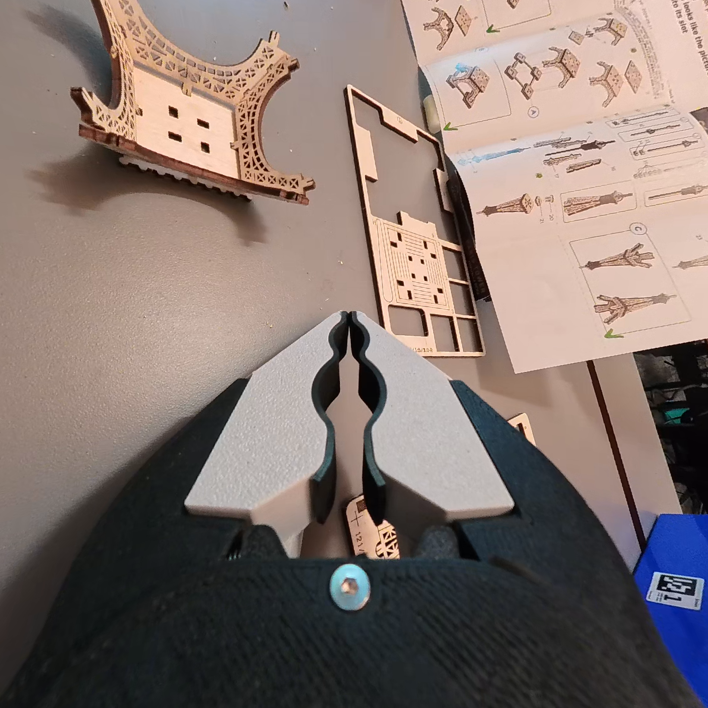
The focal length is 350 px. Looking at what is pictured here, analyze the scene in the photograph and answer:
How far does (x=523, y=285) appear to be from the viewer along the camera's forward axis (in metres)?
0.22

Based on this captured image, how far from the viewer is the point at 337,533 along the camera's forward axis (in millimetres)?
138

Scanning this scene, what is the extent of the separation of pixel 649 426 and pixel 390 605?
527mm

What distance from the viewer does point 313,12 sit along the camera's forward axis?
20.1cm

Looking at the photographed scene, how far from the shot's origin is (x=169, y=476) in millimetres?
69

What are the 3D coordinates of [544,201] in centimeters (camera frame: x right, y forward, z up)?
(12.6, 22.9, 10.1)

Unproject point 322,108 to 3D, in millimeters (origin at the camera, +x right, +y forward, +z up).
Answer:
(-17, 188, 136)

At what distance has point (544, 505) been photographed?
6.6cm

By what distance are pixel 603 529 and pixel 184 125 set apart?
6.93 inches

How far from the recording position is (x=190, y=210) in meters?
0.13

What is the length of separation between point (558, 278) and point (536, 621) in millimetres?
220

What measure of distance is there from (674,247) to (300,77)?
0.811ft

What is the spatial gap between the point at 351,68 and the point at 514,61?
13.5cm

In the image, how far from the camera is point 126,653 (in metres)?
0.04

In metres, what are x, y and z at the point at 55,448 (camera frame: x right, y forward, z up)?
(-0.079, 0.092, -0.025)

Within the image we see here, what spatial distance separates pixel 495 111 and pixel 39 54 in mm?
264

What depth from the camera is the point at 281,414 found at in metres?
0.08

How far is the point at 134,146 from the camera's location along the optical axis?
0.312 feet

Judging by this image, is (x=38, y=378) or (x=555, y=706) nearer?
(x=555, y=706)

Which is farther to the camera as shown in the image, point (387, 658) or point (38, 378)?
point (38, 378)
